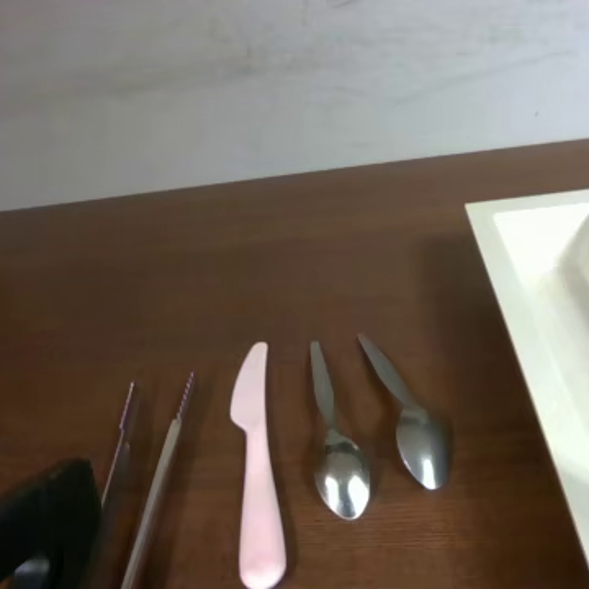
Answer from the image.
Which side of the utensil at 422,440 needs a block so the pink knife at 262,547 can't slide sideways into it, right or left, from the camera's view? left
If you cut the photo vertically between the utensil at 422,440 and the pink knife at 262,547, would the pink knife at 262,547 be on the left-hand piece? yes
